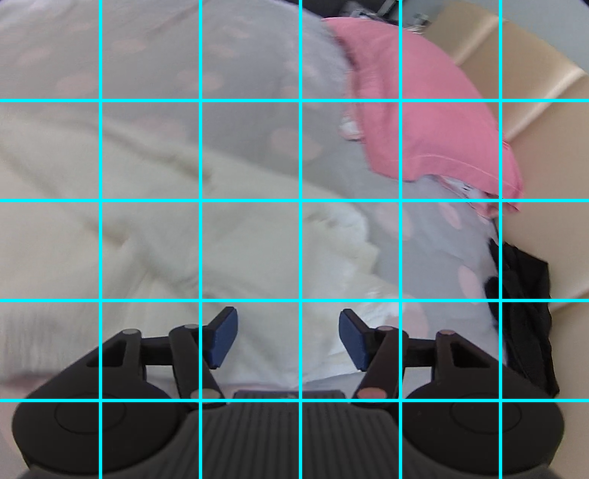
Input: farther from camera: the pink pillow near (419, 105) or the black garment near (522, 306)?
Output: pink pillow
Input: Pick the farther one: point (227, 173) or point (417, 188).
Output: point (417, 188)
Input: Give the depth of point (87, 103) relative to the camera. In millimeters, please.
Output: 242
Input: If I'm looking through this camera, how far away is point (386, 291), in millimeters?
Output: 305
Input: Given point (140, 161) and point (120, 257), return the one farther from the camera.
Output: point (140, 161)
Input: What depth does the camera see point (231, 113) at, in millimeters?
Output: 342
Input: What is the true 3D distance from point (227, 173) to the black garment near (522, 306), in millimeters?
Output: 520
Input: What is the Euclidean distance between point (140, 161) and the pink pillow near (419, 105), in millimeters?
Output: 482
